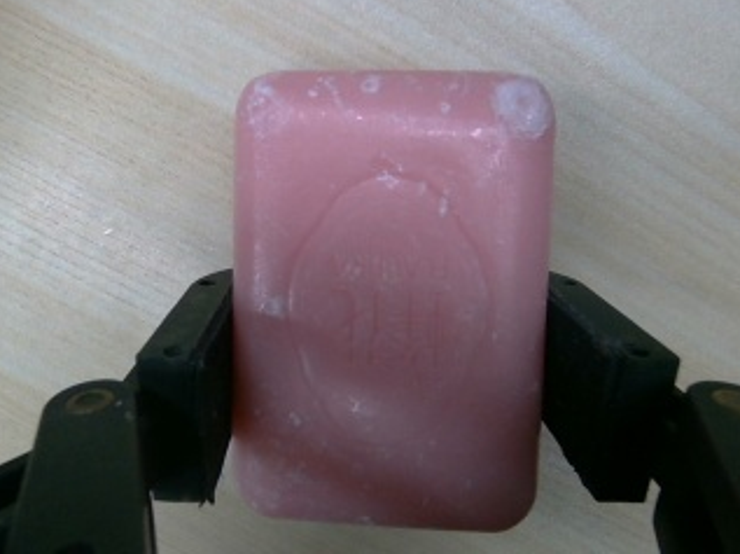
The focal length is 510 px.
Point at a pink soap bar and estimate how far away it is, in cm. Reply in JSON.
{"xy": [395, 162], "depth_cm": 7.0}
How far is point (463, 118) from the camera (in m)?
0.07
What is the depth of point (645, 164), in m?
0.10
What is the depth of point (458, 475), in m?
0.08
